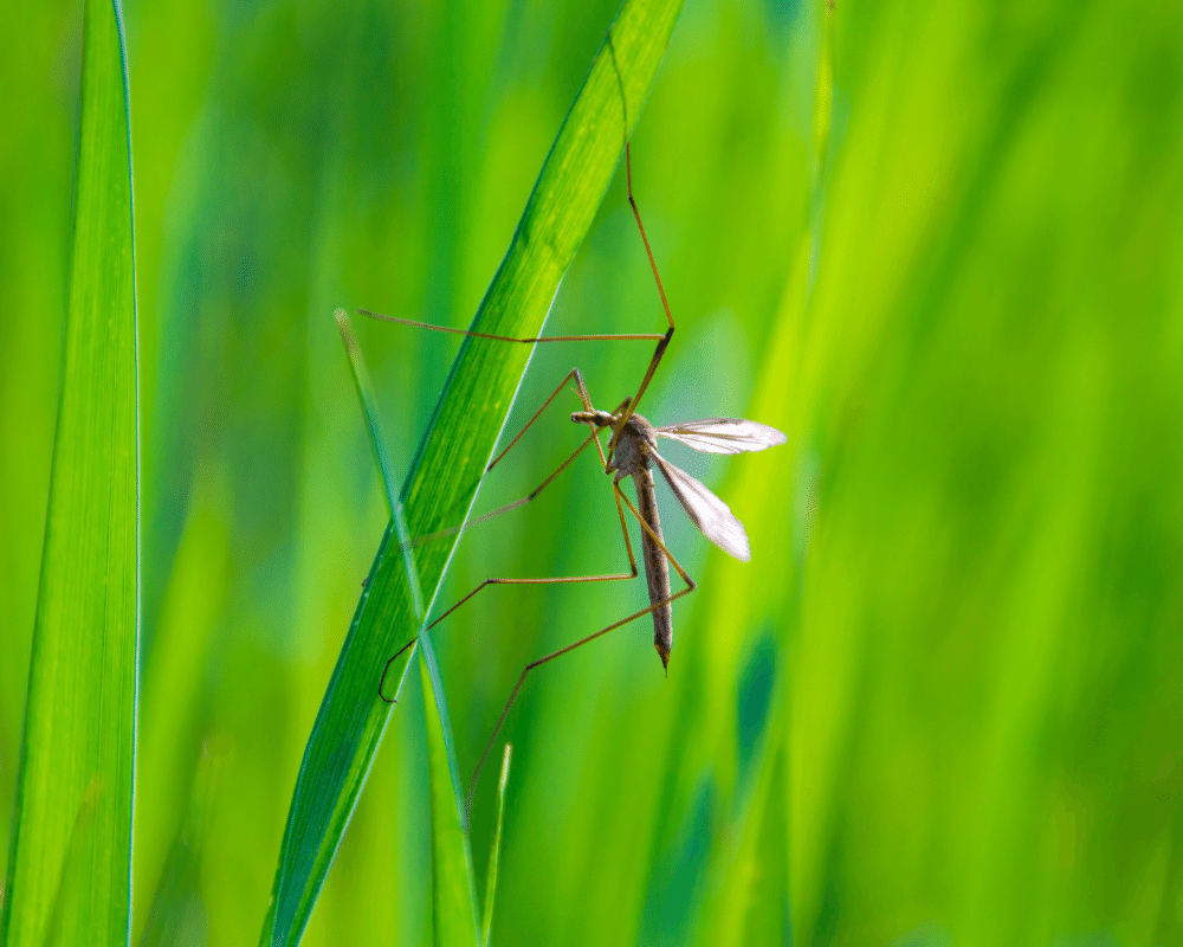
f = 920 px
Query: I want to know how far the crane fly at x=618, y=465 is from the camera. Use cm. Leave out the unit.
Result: 7.8
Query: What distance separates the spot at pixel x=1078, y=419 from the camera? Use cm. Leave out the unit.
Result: 7.7
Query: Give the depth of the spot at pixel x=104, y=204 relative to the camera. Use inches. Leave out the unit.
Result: 1.7
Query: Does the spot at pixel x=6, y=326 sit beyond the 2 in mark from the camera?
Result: yes
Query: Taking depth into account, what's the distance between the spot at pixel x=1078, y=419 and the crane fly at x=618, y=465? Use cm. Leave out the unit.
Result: 3.9
